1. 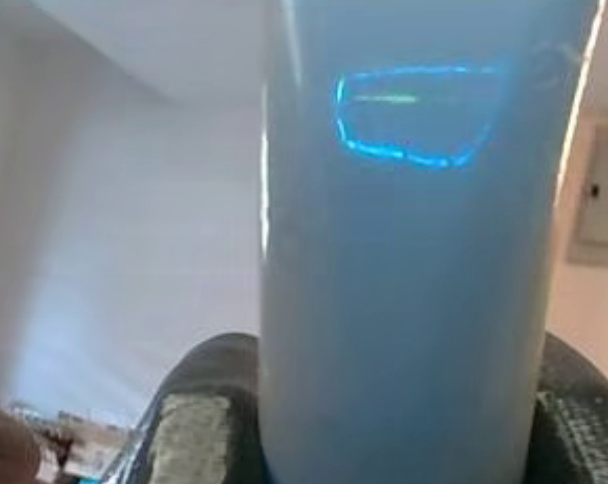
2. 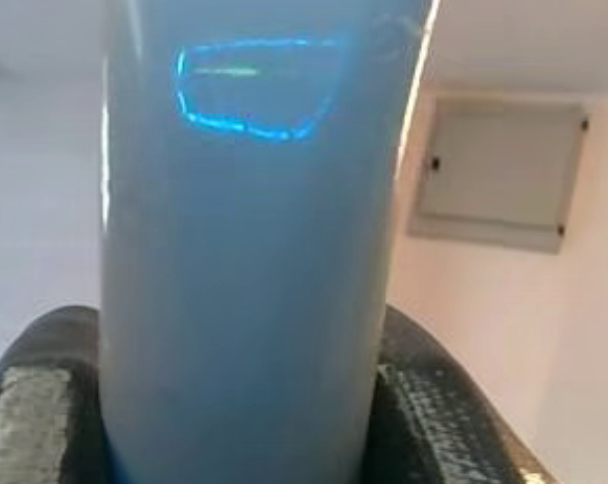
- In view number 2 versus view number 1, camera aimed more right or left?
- right
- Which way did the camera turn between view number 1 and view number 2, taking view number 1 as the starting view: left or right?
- right
